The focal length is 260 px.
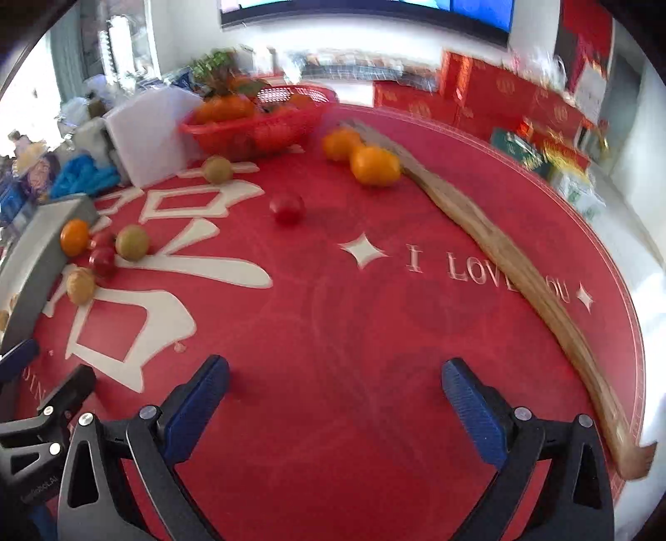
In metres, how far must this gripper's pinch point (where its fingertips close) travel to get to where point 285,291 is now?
0.04

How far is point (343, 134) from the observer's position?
19.4cm

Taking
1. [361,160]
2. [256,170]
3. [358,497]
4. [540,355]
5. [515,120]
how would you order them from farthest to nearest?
[515,120] > [256,170] > [361,160] > [540,355] > [358,497]

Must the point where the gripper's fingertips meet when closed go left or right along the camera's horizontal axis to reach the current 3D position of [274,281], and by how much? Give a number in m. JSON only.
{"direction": "left", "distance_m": 0.035}

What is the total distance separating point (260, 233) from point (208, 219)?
0.166ft

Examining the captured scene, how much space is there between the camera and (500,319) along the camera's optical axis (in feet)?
0.42

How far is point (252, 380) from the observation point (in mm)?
109

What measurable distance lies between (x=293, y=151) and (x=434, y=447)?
26.6 cm

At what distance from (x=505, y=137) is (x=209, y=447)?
4.379ft

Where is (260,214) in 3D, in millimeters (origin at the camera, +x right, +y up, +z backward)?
(-54, 51, -175)

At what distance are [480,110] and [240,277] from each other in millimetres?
1388

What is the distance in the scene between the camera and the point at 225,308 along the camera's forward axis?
0.430 feet

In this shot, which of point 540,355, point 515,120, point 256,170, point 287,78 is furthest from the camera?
point 287,78

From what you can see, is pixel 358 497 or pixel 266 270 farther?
pixel 266 270

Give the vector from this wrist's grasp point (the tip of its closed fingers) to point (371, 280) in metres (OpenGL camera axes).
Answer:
(0.019, 0.039, -0.013)

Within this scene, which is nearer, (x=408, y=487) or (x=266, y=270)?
(x=408, y=487)

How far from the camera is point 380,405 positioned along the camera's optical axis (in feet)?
0.34

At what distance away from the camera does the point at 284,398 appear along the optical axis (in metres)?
0.10

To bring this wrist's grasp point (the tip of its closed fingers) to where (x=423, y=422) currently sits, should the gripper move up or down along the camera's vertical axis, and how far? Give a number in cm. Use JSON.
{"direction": "down", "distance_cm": 2.5}

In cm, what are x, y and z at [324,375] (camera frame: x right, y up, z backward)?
(-0.5, -4.1, -11.2)

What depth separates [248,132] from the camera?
0.18 m

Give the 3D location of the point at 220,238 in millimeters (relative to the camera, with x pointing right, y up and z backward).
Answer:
(-79, 32, -162)

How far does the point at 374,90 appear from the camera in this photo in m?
1.06

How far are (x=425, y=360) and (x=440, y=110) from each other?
1.34 meters

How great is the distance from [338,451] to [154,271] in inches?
6.25

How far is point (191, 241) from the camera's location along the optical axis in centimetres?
16.1

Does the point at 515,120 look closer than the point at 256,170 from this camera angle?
No
